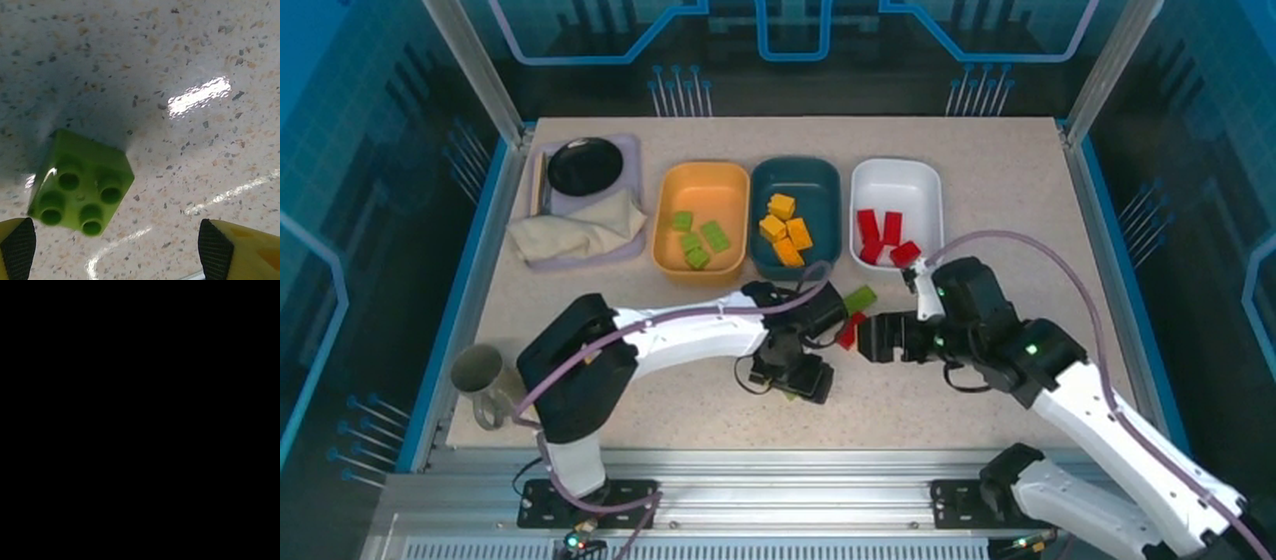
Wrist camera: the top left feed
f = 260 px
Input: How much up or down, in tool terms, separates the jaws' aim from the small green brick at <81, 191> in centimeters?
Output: In end-effector coordinates, the vertical delta from the gripper's pointing axis to the small green brick at <81, 191> is 1.2 centimeters up.
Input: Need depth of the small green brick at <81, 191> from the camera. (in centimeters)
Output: The estimated depth of the small green brick at <81, 191> from the camera is 9.5 centimeters.
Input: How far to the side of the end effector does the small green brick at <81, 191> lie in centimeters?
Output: With respect to the gripper tips, the lateral displacement of the small green brick at <81, 191> is 1.3 centimeters to the left.
